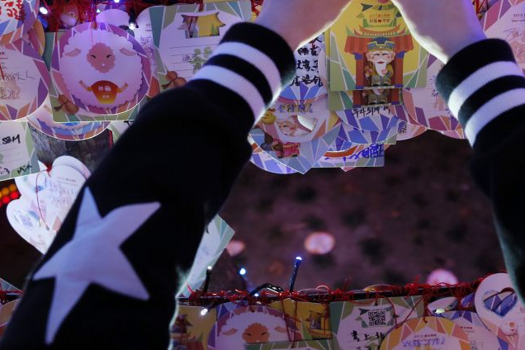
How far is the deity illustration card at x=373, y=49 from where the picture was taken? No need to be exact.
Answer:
It's roughly 84 centimetres from the lens.
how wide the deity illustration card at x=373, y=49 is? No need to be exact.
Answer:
9 centimetres
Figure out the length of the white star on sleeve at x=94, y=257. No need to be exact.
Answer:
10 centimetres or so.
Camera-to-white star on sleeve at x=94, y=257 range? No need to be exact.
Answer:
Looks like 52 centimetres.
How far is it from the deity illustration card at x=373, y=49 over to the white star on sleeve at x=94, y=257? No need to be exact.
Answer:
Just about 39 centimetres.
